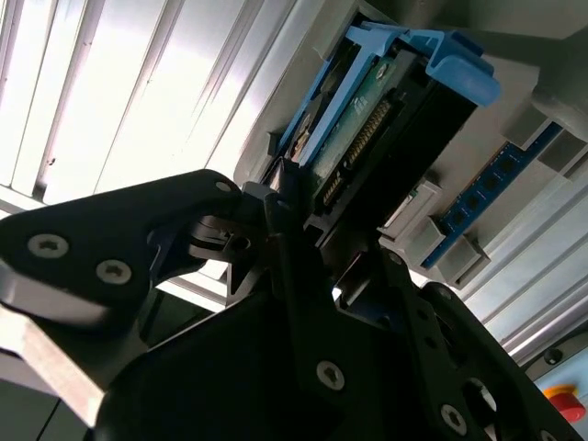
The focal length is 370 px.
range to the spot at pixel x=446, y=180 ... 10.6 inches
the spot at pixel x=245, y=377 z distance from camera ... 2.6 inches
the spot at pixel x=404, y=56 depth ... 4.3 inches
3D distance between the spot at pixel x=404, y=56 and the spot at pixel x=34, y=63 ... 9.5 inches
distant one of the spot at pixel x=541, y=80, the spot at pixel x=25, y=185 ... the spot at pixel x=25, y=185
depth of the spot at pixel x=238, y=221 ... 4.3 inches
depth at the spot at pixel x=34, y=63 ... 9.1 inches
